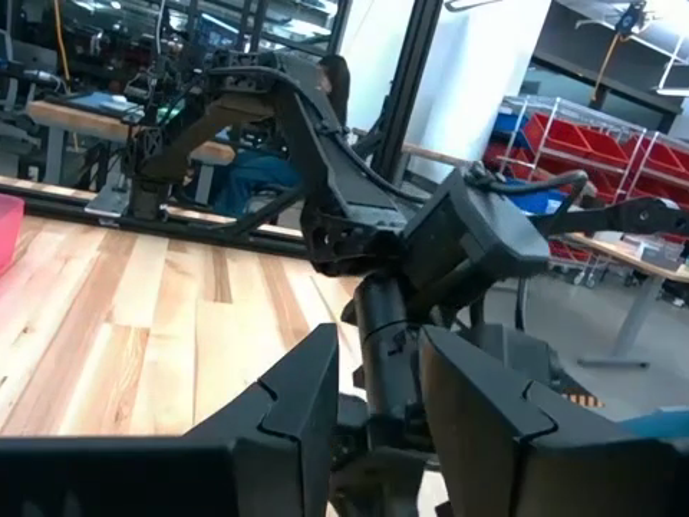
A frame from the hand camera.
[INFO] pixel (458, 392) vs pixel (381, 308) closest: pixel (458, 392)
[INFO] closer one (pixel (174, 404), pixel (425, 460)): pixel (425, 460)
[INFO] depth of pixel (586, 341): 3304 mm
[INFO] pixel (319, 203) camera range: 347 mm
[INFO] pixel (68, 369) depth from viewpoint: 364 mm
